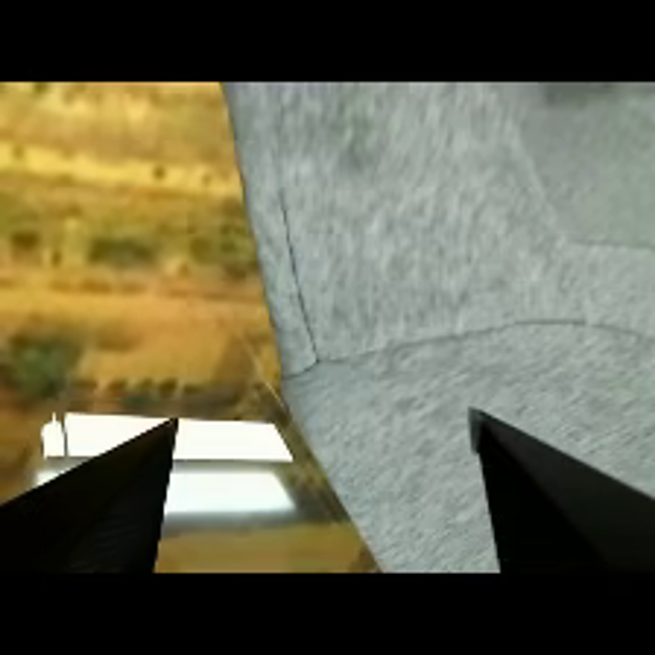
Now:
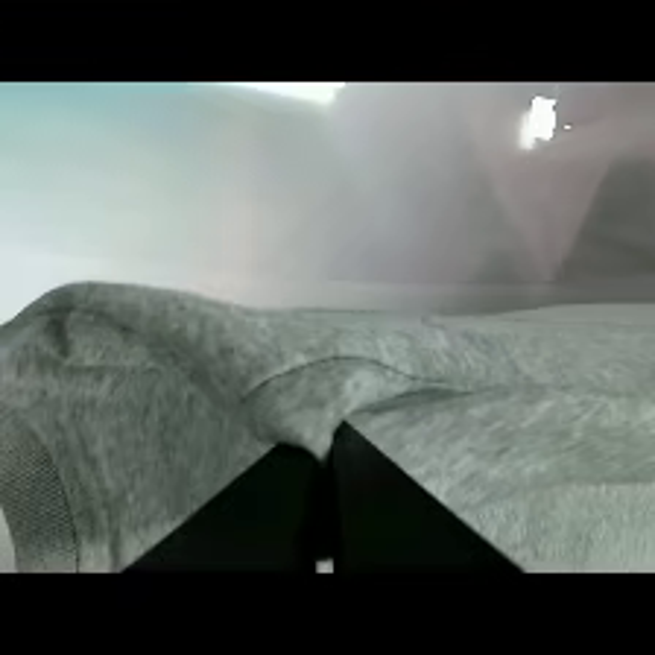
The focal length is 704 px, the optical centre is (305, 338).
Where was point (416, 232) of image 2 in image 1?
out of view
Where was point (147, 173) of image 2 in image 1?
out of view
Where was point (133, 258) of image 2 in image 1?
out of view
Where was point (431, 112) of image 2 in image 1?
out of view
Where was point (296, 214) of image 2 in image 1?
out of view
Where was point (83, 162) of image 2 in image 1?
out of view
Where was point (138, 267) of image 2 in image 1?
out of view
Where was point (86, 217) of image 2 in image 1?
out of view
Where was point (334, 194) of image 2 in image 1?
out of view
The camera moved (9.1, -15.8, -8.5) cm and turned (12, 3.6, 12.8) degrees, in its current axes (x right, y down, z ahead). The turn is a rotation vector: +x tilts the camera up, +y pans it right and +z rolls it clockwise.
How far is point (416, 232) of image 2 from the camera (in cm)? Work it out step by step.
In image 1: out of view, so can't triangulate
Depth by eye: about 33.2 cm
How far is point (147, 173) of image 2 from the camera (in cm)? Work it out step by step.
In image 1: out of view, so can't triangulate
Depth by eye: about 26.6 cm
